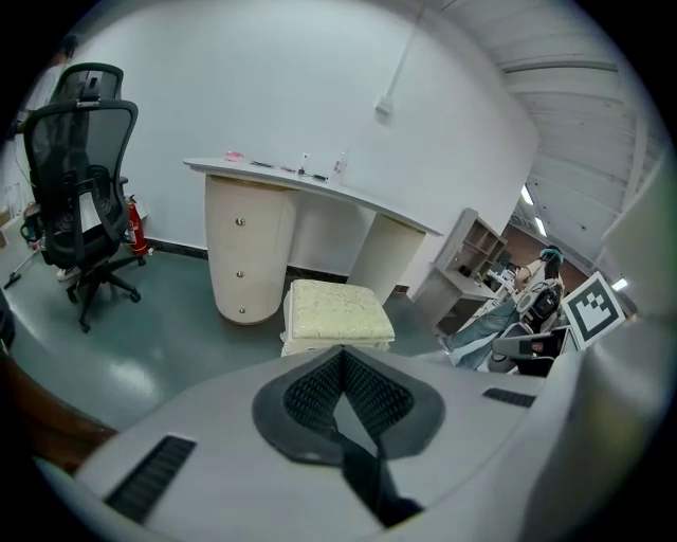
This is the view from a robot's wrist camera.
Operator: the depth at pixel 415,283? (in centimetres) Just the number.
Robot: 153.7
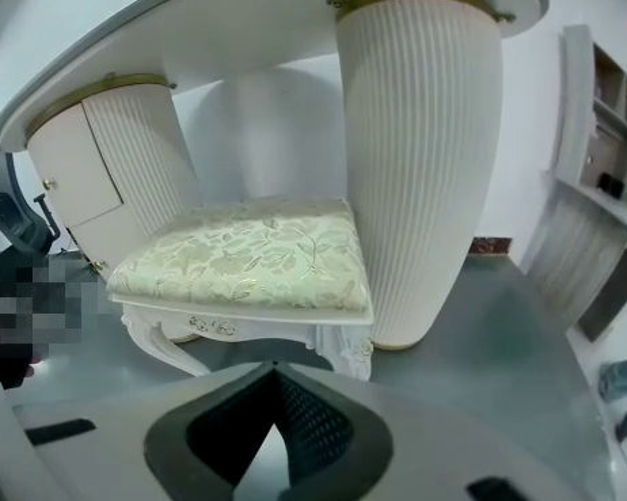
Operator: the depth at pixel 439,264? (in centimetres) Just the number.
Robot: 39.0
